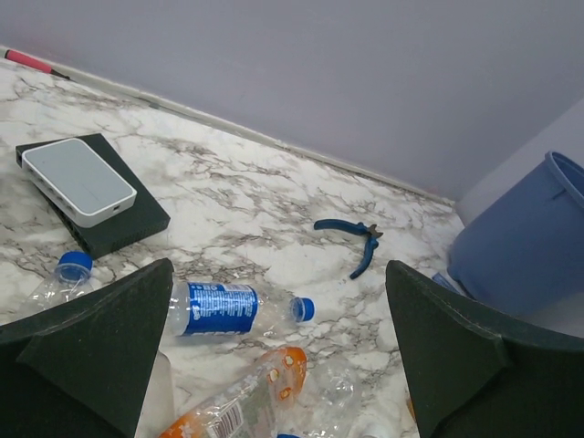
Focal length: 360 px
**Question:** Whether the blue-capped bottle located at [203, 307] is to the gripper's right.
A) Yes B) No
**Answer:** B)

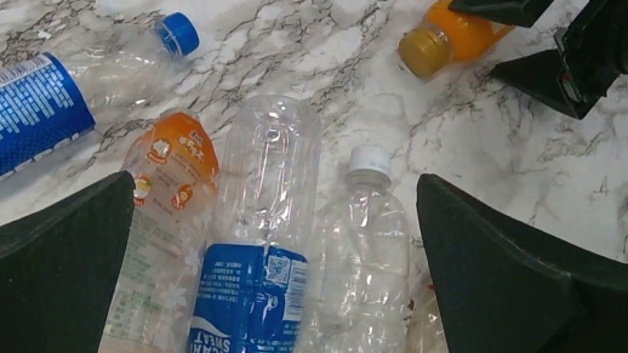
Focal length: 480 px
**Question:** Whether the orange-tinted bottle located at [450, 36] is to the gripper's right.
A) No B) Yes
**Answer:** B)

